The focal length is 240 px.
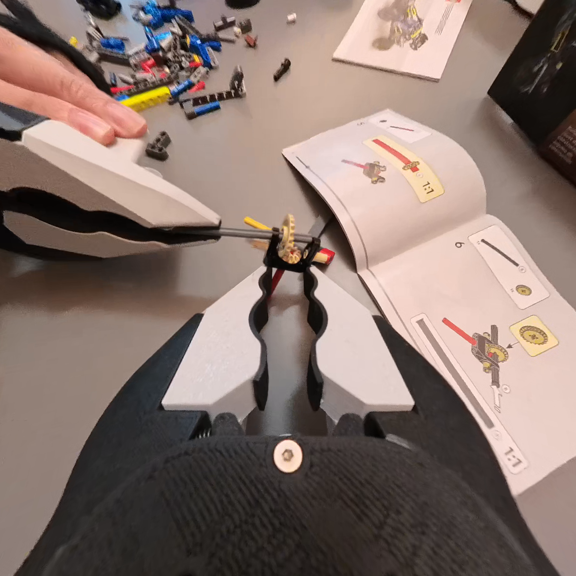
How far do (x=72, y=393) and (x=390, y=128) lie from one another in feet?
0.970

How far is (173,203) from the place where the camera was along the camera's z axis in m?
0.098

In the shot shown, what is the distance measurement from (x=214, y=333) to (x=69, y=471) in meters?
0.143

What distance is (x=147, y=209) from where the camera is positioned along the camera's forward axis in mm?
96

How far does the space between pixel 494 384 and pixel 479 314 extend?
0.131 feet

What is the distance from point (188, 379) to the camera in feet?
0.227

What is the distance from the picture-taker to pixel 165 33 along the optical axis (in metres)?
0.263

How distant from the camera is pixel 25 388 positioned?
15.5cm

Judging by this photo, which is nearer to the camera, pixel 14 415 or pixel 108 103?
pixel 108 103

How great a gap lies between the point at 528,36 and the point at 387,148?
122 mm

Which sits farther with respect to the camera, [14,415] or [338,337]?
[14,415]

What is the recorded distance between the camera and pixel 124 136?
0.108 meters

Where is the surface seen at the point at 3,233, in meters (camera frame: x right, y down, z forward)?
(-0.142, -0.027, 0.121)

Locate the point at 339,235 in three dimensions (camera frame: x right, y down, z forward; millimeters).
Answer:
(38, -38, 177)

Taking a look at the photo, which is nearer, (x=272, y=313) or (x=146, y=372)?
(x=146, y=372)

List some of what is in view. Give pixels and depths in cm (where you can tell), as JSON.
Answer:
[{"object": "long dark grey axle", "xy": [246, 232], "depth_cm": 11.4}, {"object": "open instruction booklet", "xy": [436, 280], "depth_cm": 15.9}, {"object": "tan gear", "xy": [287, 233], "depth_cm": 11.3}, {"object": "red axle", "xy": [277, 279]}]

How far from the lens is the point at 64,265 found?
184 millimetres

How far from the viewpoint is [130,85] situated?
0.245m
